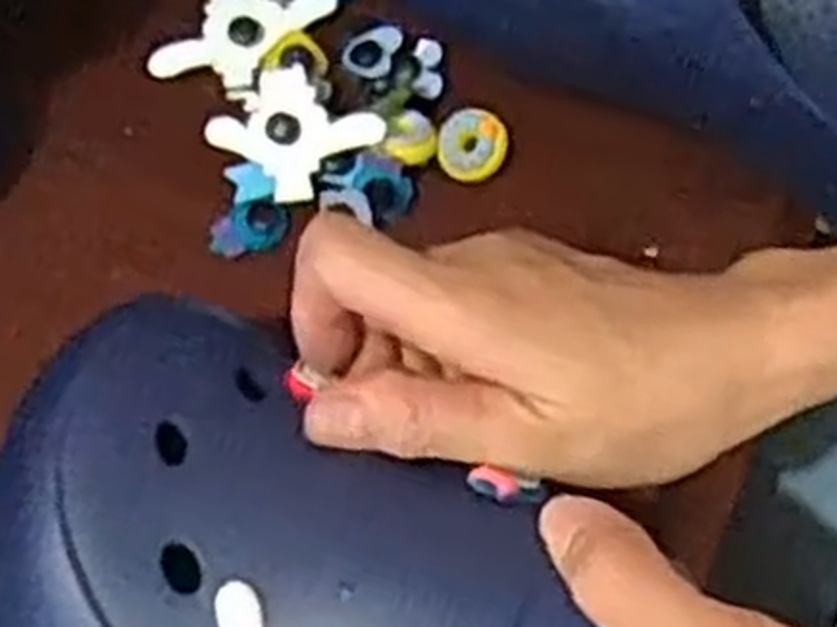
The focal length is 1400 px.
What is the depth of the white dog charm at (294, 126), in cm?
45.4
